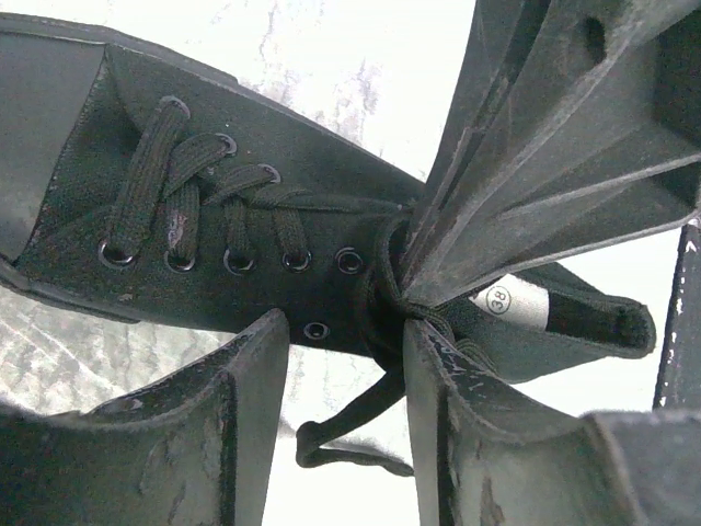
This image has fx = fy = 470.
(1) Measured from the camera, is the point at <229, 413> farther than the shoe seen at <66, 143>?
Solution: no
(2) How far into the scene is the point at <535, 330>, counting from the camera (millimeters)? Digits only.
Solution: 162
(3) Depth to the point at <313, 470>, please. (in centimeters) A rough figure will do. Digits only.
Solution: 19
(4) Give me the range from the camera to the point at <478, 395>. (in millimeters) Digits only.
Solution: 84
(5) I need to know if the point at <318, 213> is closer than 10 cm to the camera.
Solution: no
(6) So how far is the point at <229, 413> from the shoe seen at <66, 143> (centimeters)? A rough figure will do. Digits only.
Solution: 9
